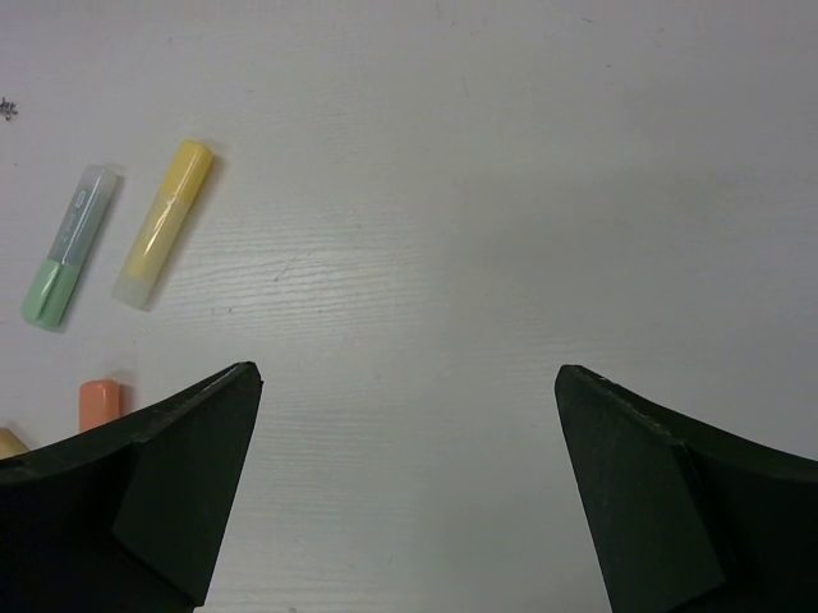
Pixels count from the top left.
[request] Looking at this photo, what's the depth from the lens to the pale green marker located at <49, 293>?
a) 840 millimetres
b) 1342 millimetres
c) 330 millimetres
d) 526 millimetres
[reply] c
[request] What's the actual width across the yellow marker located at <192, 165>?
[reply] 22 millimetres
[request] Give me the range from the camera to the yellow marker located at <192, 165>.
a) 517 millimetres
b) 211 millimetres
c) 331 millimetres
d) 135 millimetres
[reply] c
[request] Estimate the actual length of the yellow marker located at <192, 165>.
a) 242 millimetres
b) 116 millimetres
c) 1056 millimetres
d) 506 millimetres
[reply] b
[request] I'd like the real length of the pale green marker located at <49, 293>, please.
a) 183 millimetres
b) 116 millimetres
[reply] b
